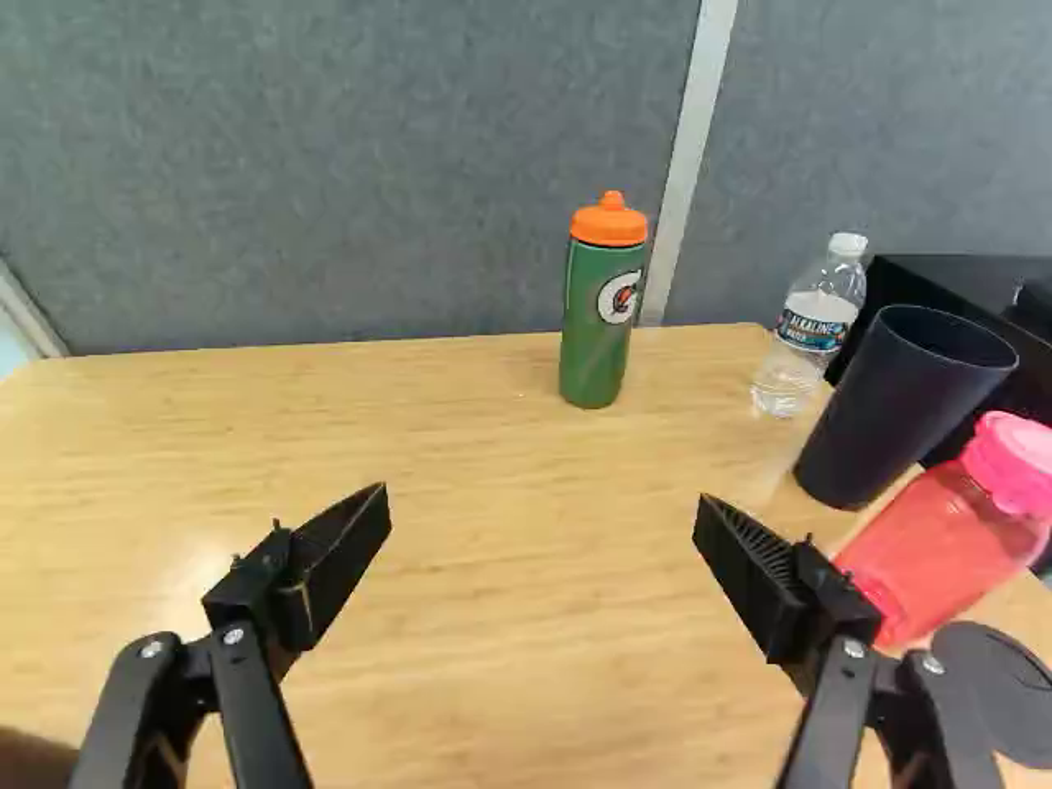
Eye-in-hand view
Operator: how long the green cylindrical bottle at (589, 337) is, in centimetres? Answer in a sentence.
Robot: A ruler laid along the green cylindrical bottle at (589, 337) would read about 22.0 cm.
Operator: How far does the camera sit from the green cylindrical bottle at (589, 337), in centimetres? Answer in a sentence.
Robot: The estimated depth of the green cylindrical bottle at (589, 337) from the camera is 40.4 cm.
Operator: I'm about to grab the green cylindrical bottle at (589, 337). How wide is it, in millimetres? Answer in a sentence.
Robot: The breadth of the green cylindrical bottle at (589, 337) is about 73 mm.
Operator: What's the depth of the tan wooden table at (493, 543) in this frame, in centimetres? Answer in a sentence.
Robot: From the lens, the tan wooden table at (493, 543) is about 33.0 cm away.
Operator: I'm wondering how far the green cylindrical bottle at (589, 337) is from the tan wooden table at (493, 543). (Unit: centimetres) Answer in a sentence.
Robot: distance from the tan wooden table at (493, 543) to the green cylindrical bottle at (589, 337) is roughly 21.9 cm
